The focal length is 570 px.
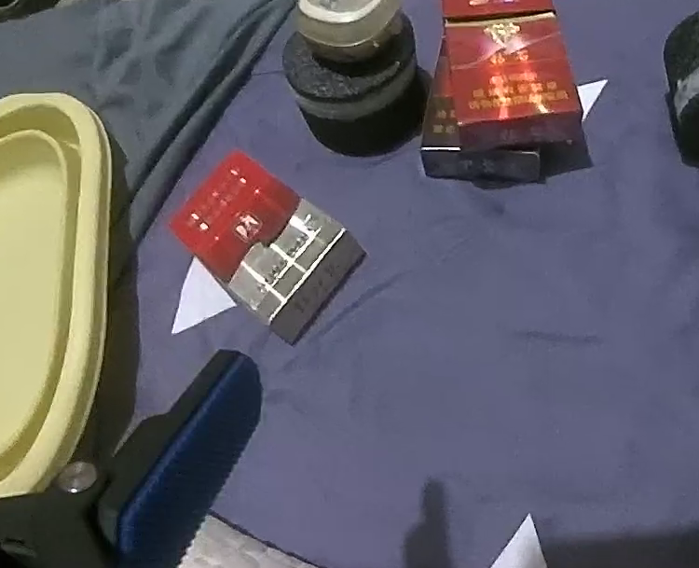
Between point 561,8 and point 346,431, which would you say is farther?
point 561,8

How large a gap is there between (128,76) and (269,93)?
3.87 inches

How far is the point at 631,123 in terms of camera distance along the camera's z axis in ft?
0.843

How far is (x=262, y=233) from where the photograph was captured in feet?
0.834

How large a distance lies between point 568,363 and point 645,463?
0.054 meters

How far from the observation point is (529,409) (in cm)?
22.4

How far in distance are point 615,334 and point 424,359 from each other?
83mm

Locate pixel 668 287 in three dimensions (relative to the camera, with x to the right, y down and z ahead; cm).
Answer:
(13.9, 0.6, 22.3)

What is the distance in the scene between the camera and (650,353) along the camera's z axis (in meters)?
0.216

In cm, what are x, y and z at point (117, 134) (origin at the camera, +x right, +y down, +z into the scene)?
(-14.1, -8.0, 31.1)

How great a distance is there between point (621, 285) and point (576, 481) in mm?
89

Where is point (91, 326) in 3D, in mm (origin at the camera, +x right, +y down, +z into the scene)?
(-119, 24, 241)

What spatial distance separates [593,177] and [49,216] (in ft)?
1.065

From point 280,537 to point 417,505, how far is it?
2.44 inches

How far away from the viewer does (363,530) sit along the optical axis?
0.225 m

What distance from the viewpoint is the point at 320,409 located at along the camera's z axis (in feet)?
0.814

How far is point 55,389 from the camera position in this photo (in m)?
0.263

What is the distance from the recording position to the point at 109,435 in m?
0.266

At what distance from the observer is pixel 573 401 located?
21.9cm

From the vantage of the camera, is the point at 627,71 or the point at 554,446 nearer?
the point at 554,446
